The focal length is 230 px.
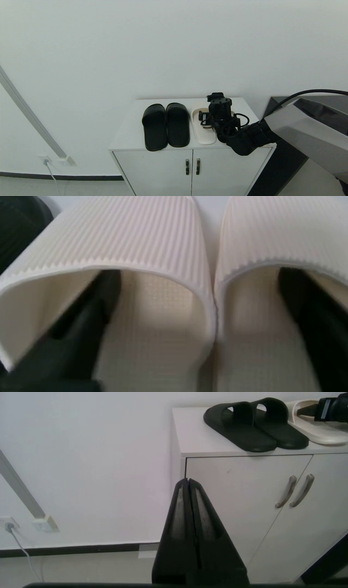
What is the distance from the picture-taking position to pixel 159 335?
5.70 inches

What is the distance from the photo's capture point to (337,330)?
0.084 m

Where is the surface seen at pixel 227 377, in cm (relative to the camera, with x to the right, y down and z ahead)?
(3.0, 4.7, 13.0)

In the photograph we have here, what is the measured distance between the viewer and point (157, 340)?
0.471ft

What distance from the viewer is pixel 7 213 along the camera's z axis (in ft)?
0.496

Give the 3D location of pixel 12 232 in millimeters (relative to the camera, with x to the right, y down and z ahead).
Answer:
(-100, -39, 144)

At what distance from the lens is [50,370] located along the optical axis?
0.231 feet

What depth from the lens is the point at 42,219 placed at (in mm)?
164

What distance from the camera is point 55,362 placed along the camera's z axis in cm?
7.3

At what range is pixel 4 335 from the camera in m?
0.107

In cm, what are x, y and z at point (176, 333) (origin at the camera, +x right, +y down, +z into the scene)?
(0.2, 2.5, 14.6)

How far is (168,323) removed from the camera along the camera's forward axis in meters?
0.148
